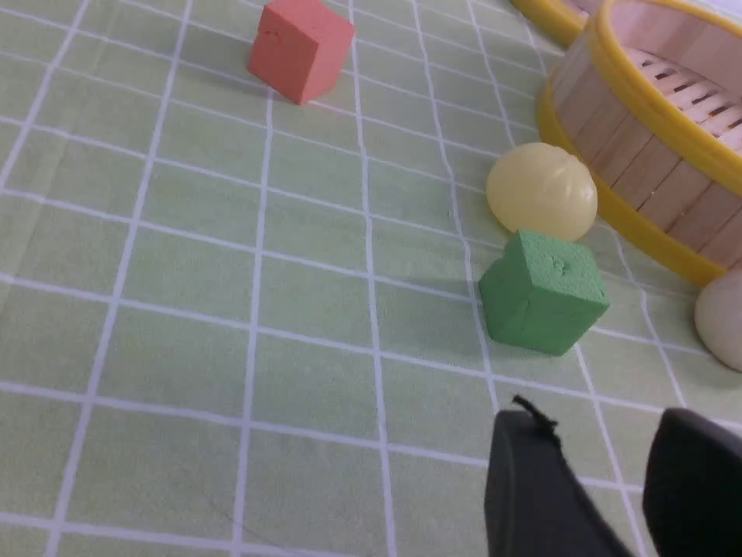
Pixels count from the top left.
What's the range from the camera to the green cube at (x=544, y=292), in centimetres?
26
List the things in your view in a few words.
Red block, green block, rounded yellow object, yellow-rimmed container, rounded pale object, gripper fingers
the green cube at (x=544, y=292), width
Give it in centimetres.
5
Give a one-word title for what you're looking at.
Tabletop
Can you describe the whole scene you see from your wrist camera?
A pale green surface marked with a grid of light lines holds a red block, a green block and a rounded yellow object. A round, basket-like container with yellow rims stands at the upper right, with a rounded pale object near the right edge. Two dark gripper fingers reach in from the bottom right.
